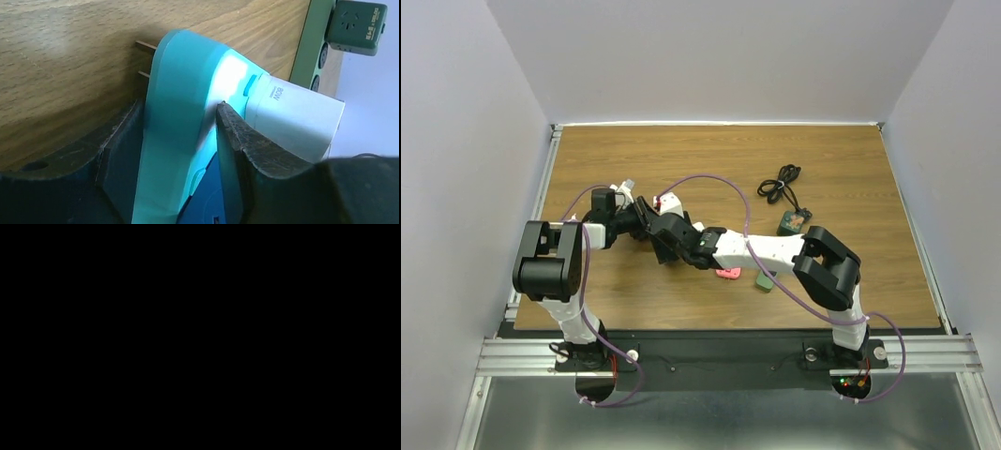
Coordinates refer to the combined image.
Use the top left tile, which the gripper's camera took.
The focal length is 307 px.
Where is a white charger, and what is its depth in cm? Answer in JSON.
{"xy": [295, 116], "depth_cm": 18.8}
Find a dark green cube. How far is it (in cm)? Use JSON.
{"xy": [357, 26], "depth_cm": 36.9}
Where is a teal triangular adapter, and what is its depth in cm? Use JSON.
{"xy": [183, 116], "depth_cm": 13.8}
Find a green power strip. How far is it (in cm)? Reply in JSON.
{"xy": [315, 37], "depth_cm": 39.7}
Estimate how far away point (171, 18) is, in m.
0.18
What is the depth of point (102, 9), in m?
0.14
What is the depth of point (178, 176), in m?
0.15
